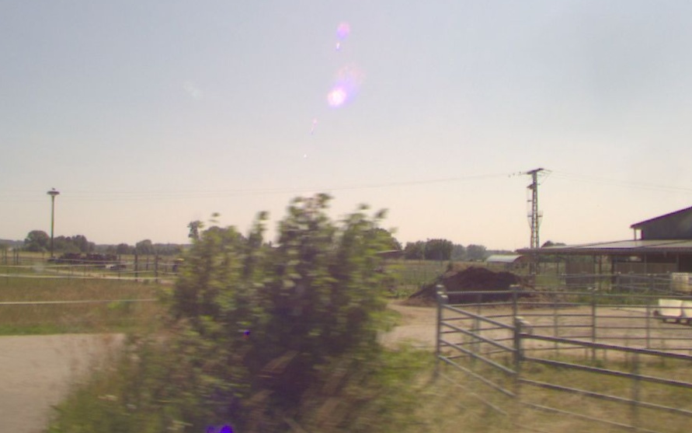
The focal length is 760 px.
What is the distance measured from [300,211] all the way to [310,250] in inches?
13.9

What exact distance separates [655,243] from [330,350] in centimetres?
5592

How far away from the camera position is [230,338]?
5.89m

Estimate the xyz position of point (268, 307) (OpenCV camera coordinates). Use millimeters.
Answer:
(-612, 677, 5882)

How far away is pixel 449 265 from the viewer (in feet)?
136

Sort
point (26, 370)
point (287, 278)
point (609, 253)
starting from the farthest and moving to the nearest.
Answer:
point (609, 253), point (26, 370), point (287, 278)

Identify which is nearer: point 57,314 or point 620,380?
point 620,380

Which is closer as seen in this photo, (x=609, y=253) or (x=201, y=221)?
(x=201, y=221)

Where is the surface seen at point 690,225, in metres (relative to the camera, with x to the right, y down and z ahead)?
(25.52, 0.65, 59.77)

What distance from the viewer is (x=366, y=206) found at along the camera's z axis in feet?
20.2

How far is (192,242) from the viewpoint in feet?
27.2

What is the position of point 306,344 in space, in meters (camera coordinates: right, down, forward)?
(-0.32, 0.95, 5.88)

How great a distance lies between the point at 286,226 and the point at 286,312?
0.65 m

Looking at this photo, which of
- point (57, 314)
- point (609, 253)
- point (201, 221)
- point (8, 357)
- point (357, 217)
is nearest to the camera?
point (357, 217)

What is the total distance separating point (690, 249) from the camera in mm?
49345

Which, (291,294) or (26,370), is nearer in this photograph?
(291,294)

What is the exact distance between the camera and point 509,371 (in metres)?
16.0

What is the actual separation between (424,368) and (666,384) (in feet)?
17.2

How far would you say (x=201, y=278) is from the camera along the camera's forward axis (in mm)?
8350

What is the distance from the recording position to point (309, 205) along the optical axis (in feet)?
20.9

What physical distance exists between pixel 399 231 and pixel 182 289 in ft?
8.36

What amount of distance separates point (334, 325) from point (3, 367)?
247 inches

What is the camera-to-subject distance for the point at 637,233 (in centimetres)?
6543
